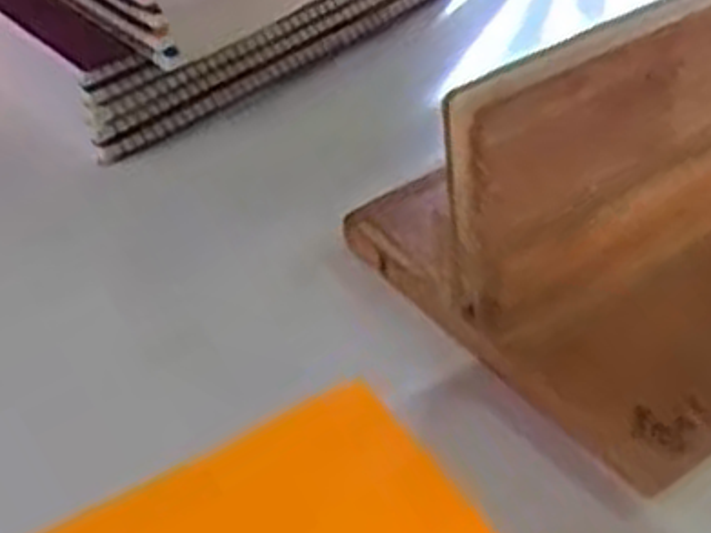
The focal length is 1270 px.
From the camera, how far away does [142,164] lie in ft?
2.188

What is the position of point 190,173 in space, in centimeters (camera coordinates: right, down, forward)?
(-8.3, -4.7, 66.3)

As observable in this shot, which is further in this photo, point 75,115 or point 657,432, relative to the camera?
point 75,115

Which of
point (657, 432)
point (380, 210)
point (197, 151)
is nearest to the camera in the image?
point (657, 432)

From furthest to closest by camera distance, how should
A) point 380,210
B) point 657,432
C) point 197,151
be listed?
point 197,151, point 380,210, point 657,432

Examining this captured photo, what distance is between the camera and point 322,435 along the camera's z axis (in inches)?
16.56

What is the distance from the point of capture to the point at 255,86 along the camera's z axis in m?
0.698

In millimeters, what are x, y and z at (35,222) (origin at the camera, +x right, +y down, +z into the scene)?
(-156, -21, 648)

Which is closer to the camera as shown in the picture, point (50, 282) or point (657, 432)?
point (657, 432)

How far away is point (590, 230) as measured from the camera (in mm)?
532

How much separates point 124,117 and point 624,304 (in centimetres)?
27.2

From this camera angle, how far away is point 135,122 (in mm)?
662

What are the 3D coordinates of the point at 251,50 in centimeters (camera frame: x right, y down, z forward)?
(-5.4, -11.3, 67.8)

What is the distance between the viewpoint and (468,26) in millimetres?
730

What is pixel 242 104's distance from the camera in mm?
694

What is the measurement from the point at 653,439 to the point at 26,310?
1.021ft

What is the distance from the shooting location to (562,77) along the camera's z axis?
0.483m

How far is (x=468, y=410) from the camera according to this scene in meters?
0.531

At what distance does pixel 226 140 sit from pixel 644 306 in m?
0.244

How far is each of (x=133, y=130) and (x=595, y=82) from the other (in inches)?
10.52

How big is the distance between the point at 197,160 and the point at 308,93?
0.228 ft

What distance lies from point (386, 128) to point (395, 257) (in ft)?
0.342

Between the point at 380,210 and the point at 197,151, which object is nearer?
the point at 380,210
